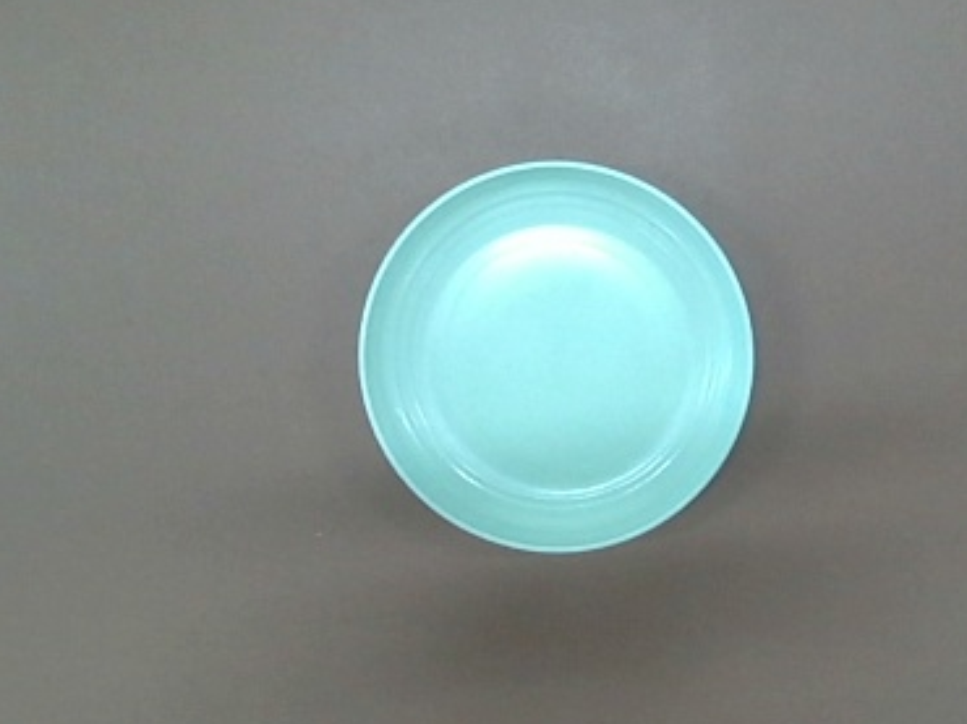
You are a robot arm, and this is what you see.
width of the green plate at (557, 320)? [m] 0.194 m
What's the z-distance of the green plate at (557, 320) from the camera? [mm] 521 mm
